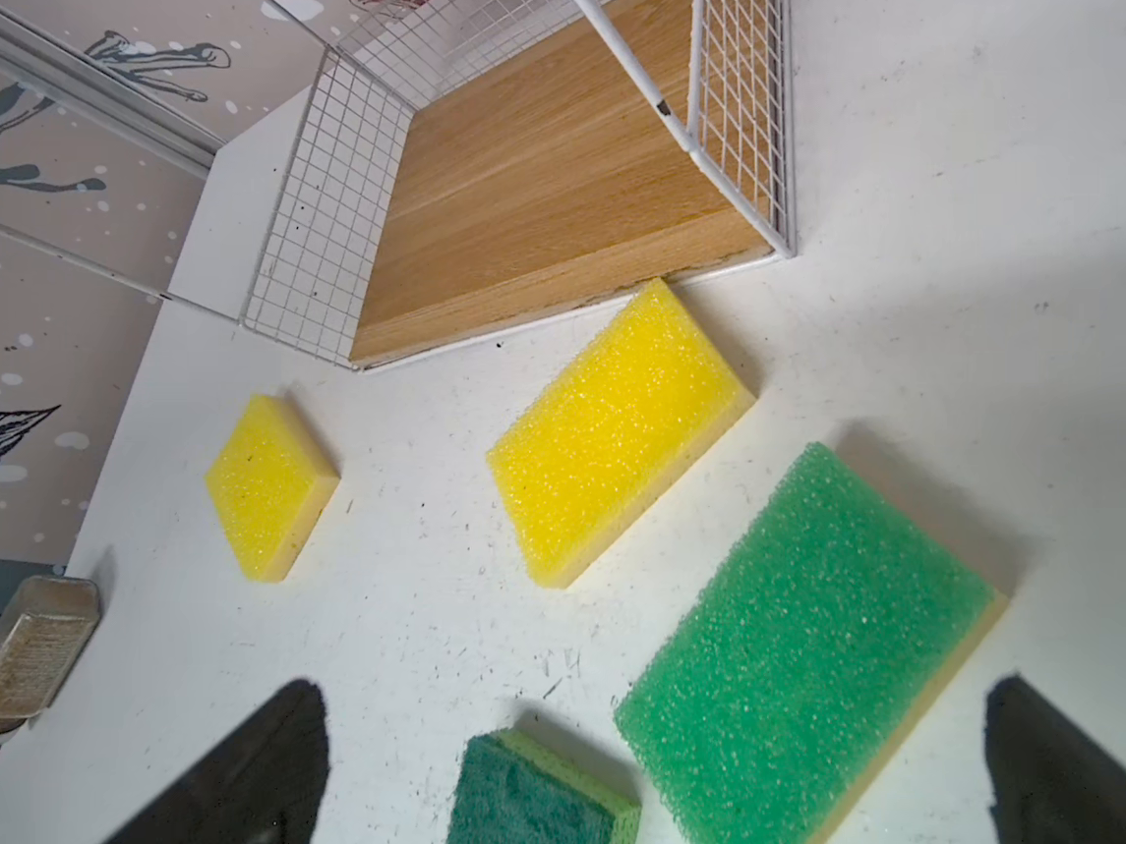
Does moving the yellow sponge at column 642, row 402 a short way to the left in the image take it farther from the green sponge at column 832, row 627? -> yes
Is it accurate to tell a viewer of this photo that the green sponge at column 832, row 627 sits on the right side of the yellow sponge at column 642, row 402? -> yes
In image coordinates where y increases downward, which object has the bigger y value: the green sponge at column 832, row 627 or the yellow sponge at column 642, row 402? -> the green sponge
